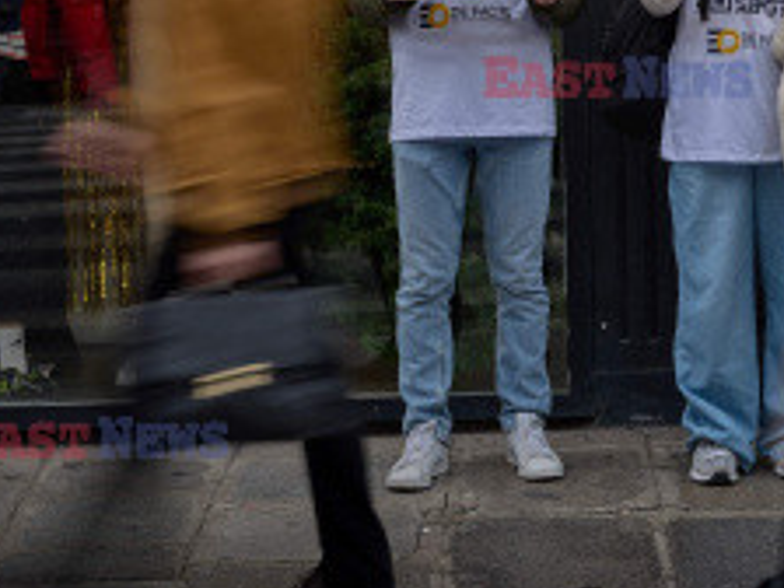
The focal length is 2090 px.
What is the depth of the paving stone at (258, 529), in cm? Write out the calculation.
Edge pixels: (200, 536), (317, 540)
True size ≈ 31.3 cm
Size in pixels = √((317 - 200)² + (540 - 536)²) = 117 px
Depth = focal length · true size / size in pixels = 2090 · 31.3 / 117 = 559.1 cm
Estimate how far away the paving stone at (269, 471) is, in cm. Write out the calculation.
Edge pixels: (229, 473), (308, 473)
True size ≈ 23.1 cm
Size in pixels = 308 - 229 = 79 px
Depth = focal length · true size / size in pixels = 2090 · 23.1 / 79 = 611.1 cm
